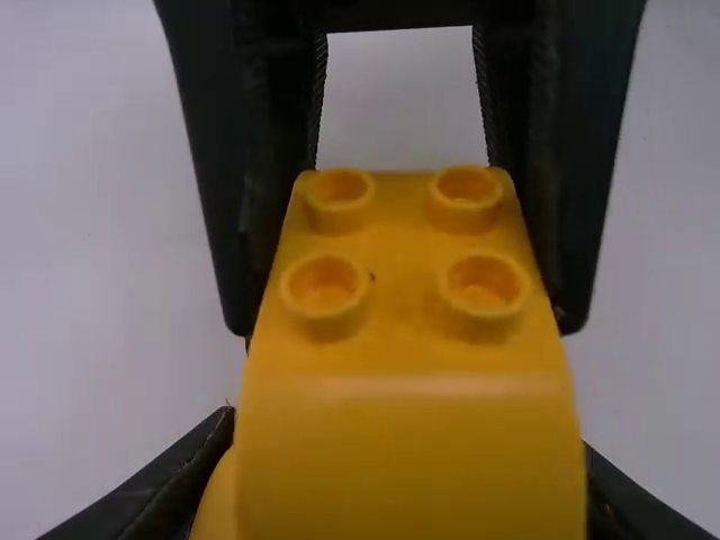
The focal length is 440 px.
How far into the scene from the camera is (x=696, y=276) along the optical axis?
128 mm

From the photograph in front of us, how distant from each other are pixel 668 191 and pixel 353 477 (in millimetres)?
160

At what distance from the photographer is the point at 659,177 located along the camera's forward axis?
0.513ft

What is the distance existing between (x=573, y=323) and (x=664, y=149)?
145 mm

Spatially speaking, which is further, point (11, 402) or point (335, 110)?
point (335, 110)

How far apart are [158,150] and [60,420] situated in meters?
0.112

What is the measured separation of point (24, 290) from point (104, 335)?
36mm

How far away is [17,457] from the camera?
0.102 m

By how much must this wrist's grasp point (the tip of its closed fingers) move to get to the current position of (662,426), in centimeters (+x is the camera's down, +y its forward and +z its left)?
(0.1, 0.7, -6.8)

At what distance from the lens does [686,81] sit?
196 mm

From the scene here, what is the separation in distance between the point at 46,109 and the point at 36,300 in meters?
0.121

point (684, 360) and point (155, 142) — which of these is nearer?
point (684, 360)

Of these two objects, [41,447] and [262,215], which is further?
[41,447]

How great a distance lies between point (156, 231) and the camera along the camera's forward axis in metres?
0.148

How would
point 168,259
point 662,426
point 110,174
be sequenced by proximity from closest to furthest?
point 662,426 → point 168,259 → point 110,174

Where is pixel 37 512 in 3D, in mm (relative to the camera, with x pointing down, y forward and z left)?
(52, 95, 72)

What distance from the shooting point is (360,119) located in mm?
186

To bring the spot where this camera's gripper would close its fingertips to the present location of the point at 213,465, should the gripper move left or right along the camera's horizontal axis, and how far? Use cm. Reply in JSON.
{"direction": "left", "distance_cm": 2.5}

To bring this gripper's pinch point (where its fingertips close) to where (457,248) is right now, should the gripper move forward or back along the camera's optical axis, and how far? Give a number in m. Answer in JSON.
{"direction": "back", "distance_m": 0.037}

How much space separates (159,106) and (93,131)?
0.097ft

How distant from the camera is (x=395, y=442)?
0.138 feet

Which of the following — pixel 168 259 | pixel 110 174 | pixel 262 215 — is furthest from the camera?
pixel 110 174

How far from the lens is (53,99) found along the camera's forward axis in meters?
0.208

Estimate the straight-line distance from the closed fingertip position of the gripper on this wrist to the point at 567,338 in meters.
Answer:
0.059

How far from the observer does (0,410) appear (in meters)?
0.110

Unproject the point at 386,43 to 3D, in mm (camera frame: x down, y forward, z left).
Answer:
(-122, 231, -9)

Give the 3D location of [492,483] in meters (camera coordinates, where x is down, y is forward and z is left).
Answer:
(0.020, 0.041, -0.012)
